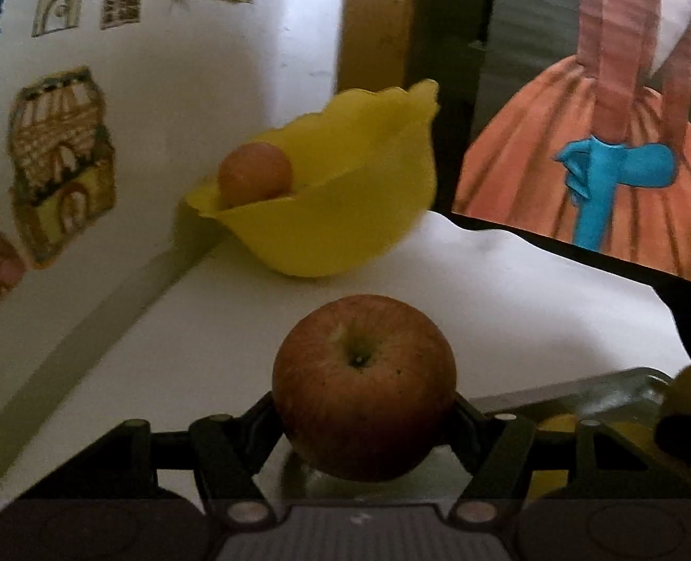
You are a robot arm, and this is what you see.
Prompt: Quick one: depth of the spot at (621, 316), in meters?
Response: 0.326 m

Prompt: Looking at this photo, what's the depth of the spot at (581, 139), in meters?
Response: 0.555 m

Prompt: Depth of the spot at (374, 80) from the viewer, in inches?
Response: 16.1 in

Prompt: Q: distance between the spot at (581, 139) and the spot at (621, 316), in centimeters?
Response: 38.6 cm

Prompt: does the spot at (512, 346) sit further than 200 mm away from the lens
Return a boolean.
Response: True

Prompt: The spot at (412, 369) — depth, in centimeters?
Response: 11.9 cm

